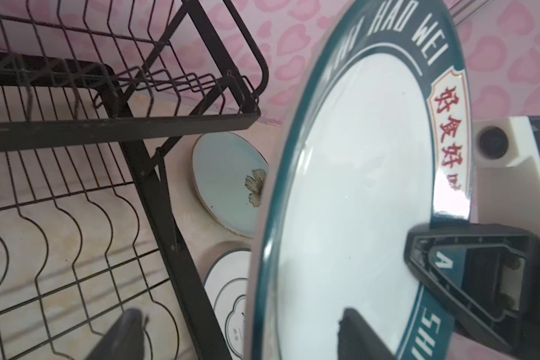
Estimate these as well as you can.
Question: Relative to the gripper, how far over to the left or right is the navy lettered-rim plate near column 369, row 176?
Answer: right: 62 millimetres

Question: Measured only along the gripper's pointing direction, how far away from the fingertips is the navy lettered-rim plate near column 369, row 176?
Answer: 72 millimetres

